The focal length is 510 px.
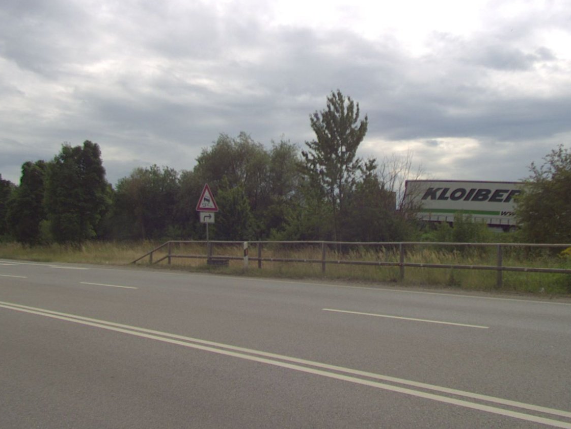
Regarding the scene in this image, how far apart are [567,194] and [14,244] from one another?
1712 inches

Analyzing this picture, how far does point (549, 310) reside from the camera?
959cm

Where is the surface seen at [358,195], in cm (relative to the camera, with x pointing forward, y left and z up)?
(2870, -408, 101)

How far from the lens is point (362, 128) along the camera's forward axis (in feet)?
88.5

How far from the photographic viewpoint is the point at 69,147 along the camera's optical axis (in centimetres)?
3882

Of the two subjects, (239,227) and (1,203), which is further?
(1,203)

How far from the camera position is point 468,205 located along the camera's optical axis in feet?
129

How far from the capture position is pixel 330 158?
29.3 meters

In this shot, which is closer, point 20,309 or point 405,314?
point 405,314

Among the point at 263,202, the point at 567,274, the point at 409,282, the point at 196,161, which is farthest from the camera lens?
the point at 196,161

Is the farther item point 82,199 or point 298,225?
point 82,199

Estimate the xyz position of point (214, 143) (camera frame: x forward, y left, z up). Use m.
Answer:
(45.68, 6.41, 6.22)

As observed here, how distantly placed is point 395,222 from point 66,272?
1547cm

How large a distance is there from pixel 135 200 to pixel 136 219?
3190mm

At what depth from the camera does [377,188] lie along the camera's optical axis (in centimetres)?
2831

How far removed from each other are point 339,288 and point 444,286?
270cm

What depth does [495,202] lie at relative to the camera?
127 feet

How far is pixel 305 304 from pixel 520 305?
4.29 metres

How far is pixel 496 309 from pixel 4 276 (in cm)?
1733

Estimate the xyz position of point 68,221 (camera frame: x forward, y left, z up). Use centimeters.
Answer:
(3672, 1586, -48)

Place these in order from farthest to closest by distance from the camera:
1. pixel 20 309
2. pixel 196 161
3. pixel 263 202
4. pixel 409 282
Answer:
1. pixel 196 161
2. pixel 263 202
3. pixel 409 282
4. pixel 20 309

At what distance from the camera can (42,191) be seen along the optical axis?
4513 centimetres

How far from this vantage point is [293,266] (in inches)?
726
